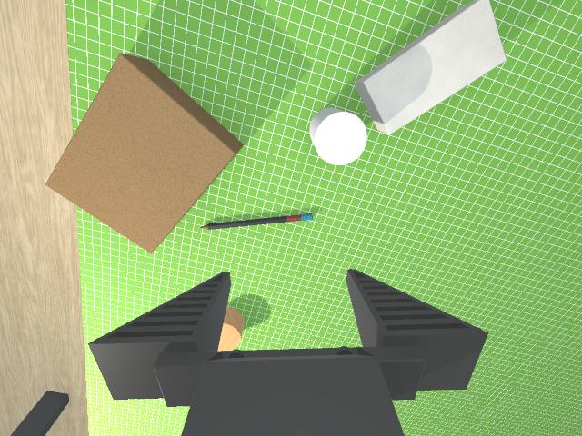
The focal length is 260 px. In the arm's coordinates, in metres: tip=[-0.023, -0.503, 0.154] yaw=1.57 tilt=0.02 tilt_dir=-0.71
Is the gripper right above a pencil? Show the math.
Pencil: at (258, 222)
Where the gripper would land: (289, 187)
Gap right in the picture ≈ -0.034 m
Gap up in the picture ≈ -0.037 m
Picture right, in the arm's axes = (cos(yaw), sin(yaw)) = (cos(1.57), sin(1.57)) = (0.001, 1.000)
Picture up, in the arm's axes = (-sin(yaw), cos(yaw)) = (-1.000, 0.001)
Move = gap right × picture right + gap up × picture up = -0.034 × (0.001, 1.000) + (-0.037) × (-1.000, 0.001) = (0.037, -0.034) m
Goal = tip + move = (-0.023, -0.503) + (0.037, -0.034) = (0.014, -0.537) m
Distance to move = √(0.037² + (-0.034)²) = 0.050 m
Lined up (within 0.02 m)? 0.050 ≥ 0.02, so no
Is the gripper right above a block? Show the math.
Block: at (433, 67)
Where the gripper would land: (289, 187)
Gap right in the picture ≈ 0.112 m
Gap up in the picture ≈ 0.106 m
Picture right, in the arm's axes = (cos(yaw), sin(yaw)) = (cos(1.57), sin(1.57)) = (0.001, 1.000)
Picture up, in the arm's axes = (-sin(yaw), cos(yaw)) = (-1.000, 0.001)
Move = gap right × picture right + gap up × picture up = 0.112 × (0.001, 1.000) + 0.106 × (-1.000, 0.001) = (-0.106, 0.112) m
Goal = tip + move = (-0.023, -0.503) + (-0.106, 0.112) = (-0.129, -0.391) m
Distance to move = √((-0.106)² + 0.112²) = 0.154 m
Lined up (within 0.02 m)? 0.154 ≥ 0.02, so no
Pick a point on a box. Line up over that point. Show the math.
Box: at (142, 153)
Where the gripper would land: (289, 187)
Gap right in the picture ≈ -0.122 m
Gap up in the picture ≈ 0.045 m
Picture right, in the arm's axes = (cos(yaw), sin(yaw)) = (cos(1.57), sin(1.57)) = (0.001, 1.000)
Picture up, in the arm's axes = (-sin(yaw), cos(yaw)) = (-1.000, 0.001)
Move = gap right × picture right + gap up × picture up = -0.122 × (0.001, 1.000) + 0.045 × (-1.000, 0.001) = (-0.045, -0.122) m
Goal = tip + move = (-0.023, -0.503) + (-0.045, -0.122) = (-0.068, -0.625) m
Distance to move = √((-0.045)² + (-0.122)²) = 0.130 m
Lined up before the move (within 0.02 m)? 0.130 ≥ 0.02, so no
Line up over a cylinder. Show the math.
Cylinder: at (337, 135)
Where the gripper would land: (289, 187)
Gap right in the picture ≈ 0.037 m
Gap up in the picture ≈ 0.061 m
Picture right, in the arm's axes = (cos(yaw), sin(yaw)) = (cos(1.57), sin(1.57)) = (0.001, 1.000)
Picture up, in the arm's axes = (-sin(yaw), cos(yaw)) = (-1.000, 0.001)
Move = gap right × picture right + gap up × picture up = 0.037 × (0.001, 1.000) + 0.061 × (-1.000, 0.001) = (-0.061, 0.037) m
Goal = tip + move = (-0.023, -0.503) + (-0.061, 0.037) = (-0.084, -0.466) m
Distance to move = √((-0.061)² + 0.037²) = 0.071 m
Lined up before the move (within 0.02 m)? 0.071 ≥ 0.02, so no
